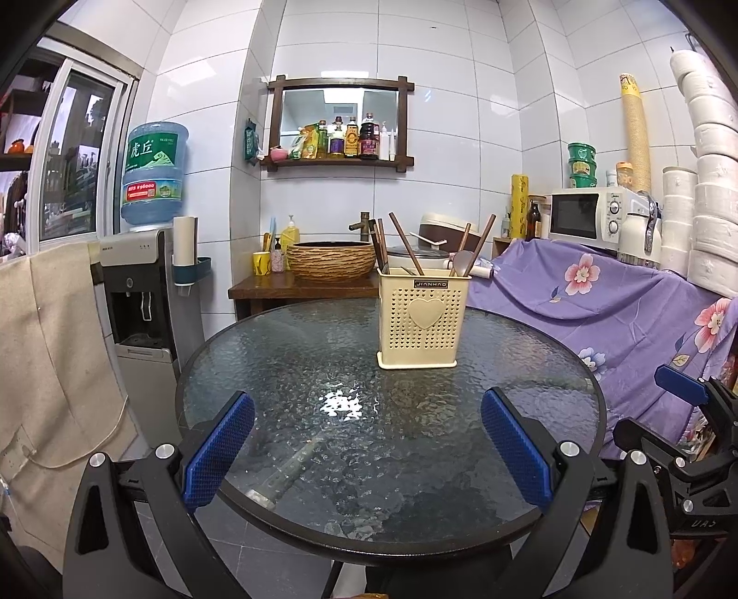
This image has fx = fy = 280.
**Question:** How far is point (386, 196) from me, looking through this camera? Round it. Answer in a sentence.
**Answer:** The camera is 1.4 m from point (386, 196).

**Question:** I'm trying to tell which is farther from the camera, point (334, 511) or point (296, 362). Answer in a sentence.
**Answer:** I think point (296, 362).

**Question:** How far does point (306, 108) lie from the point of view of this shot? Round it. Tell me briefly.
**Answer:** About 1.2 m.

